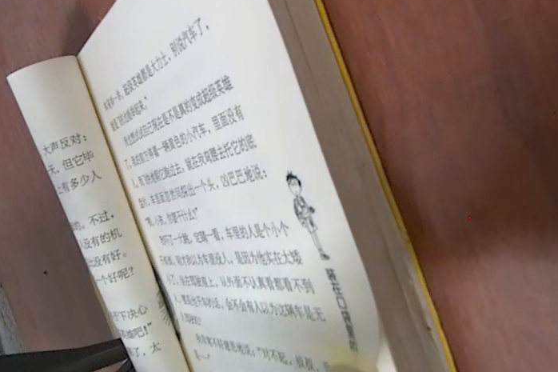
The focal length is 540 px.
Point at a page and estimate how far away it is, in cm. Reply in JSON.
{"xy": [49, 90], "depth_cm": 22.0}
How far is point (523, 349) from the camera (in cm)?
11.5
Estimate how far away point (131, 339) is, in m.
0.23
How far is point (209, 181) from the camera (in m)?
0.17
